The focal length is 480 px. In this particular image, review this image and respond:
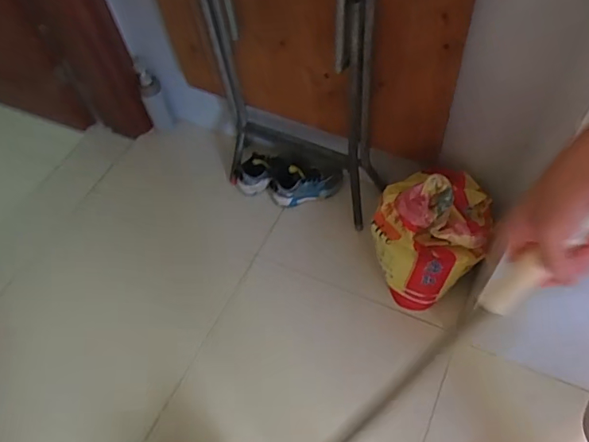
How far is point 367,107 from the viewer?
1.136 metres

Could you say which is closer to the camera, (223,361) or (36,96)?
(223,361)

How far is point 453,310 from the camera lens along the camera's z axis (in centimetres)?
126.7

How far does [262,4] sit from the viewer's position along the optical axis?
1.029 meters

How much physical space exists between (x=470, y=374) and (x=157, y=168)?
1.158m

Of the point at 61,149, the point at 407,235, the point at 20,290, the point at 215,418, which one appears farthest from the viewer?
the point at 61,149

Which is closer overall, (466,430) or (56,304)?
(466,430)

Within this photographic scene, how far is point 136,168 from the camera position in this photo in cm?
164.4

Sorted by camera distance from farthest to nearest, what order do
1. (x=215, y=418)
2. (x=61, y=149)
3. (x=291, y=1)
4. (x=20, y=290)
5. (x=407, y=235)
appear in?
(x=61, y=149)
(x=20, y=290)
(x=215, y=418)
(x=407, y=235)
(x=291, y=1)

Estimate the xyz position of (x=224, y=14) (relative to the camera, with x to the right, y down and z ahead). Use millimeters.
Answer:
(-156, -464, 1105)

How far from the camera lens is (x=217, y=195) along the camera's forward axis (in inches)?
66.99

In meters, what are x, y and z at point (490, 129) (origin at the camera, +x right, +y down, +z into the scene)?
(0.497, -0.232, 1.189)

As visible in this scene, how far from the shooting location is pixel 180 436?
114.8cm

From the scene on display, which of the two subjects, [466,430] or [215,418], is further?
[215,418]

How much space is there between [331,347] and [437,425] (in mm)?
366

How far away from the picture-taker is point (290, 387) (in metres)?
1.350

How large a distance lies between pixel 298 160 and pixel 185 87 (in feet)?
1.448

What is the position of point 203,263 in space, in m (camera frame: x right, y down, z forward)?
(-0.319, 0.150, 1.736)

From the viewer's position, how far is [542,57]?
108.5 cm

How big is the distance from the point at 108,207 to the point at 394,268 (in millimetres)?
979

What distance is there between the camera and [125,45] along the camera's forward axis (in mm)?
1468

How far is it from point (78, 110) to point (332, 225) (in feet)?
3.136

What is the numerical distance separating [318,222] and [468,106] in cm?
53.6
